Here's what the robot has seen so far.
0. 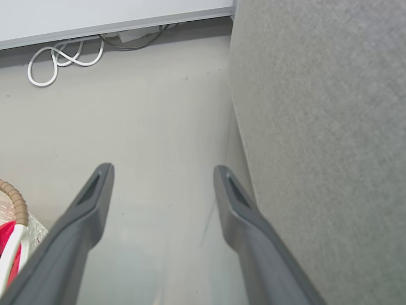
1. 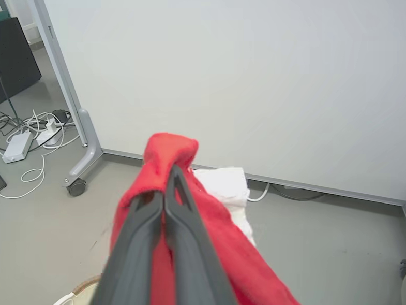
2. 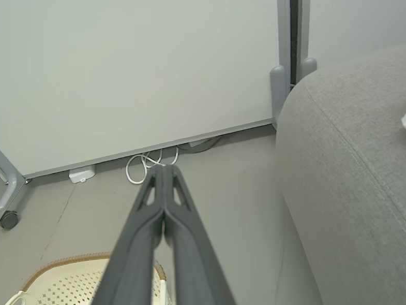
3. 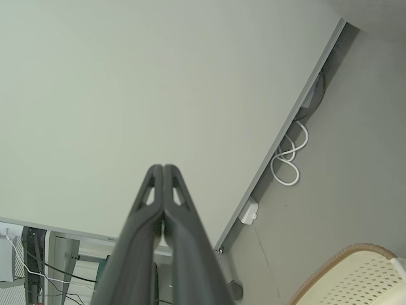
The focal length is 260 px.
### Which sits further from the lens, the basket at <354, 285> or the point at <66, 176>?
the point at <66, 176>

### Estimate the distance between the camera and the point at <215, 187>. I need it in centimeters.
89.1 centimetres

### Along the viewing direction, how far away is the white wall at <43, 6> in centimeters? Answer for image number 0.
49.7 centimetres

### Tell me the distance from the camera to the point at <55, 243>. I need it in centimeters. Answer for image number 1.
67.8 centimetres

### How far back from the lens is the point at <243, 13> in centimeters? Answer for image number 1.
52.1 centimetres

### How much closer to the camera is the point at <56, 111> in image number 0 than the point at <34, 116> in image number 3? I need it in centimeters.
14.2 centimetres

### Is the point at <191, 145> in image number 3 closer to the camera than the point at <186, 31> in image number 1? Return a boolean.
false

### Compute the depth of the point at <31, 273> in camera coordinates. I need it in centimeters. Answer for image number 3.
104.9 centimetres

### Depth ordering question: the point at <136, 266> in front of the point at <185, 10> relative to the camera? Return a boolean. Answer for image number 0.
true

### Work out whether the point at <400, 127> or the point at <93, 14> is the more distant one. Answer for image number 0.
the point at <93, 14>

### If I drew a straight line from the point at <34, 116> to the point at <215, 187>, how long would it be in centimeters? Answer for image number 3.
61.1 centimetres

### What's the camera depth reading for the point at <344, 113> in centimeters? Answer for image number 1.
58.3 centimetres

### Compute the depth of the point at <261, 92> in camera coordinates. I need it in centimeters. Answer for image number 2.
76.5 centimetres

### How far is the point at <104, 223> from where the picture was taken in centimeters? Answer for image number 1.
73.0 centimetres

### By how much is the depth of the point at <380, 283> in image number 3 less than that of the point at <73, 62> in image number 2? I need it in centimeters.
18.0 centimetres

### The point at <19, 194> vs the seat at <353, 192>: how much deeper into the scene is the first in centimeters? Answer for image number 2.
63.4 centimetres

